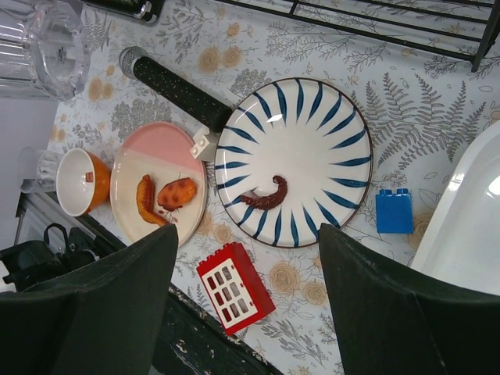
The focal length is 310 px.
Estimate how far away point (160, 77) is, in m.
0.452
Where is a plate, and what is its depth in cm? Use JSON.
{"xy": [298, 130], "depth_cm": 37.1}
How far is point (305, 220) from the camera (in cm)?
36.3
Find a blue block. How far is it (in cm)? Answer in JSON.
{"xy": [394, 212], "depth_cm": 29.1}
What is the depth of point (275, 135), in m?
0.386
